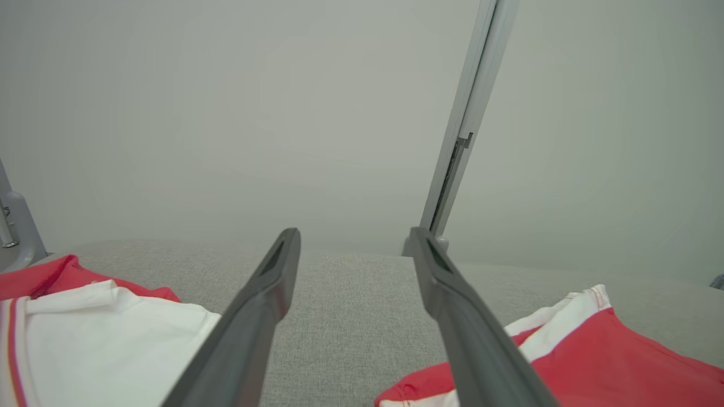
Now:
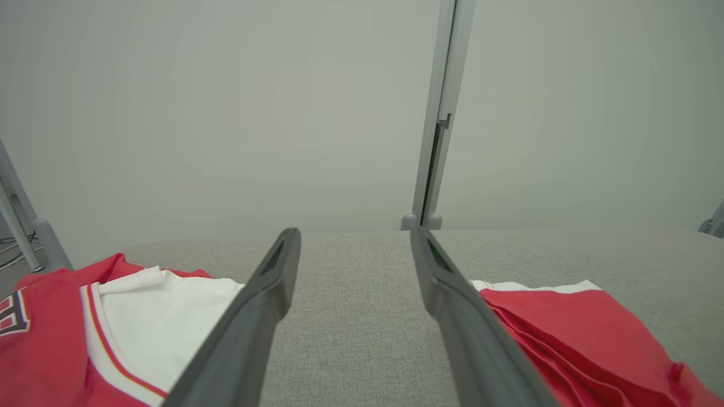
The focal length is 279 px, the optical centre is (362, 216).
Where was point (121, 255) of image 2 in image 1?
[73, 258]
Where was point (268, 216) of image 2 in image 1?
[263, 219]
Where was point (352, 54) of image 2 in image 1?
[374, 55]
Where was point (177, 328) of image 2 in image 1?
[119, 370]
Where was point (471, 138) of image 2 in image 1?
[491, 160]
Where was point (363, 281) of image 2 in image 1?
[365, 323]
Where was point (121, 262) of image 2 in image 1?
[72, 266]
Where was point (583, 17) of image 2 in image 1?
[625, 47]
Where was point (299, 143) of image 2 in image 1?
[305, 144]
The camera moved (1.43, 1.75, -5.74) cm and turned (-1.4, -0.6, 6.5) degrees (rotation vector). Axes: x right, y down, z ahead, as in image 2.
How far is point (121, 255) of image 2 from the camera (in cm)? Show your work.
In image 1: (73, 258)
Lens distortion: too large to triangulate
Depth ≈ 30.2 cm
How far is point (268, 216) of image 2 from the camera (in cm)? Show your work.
In image 1: (263, 219)
Lens distortion: small
Without the rotation = (263, 219) rotated by (1.4, 0.6, -6.5) degrees = (267, 223)
Disparity in y = 223 − 216 = 7 px, too small to triangulate
Depth ≈ 73.7 cm
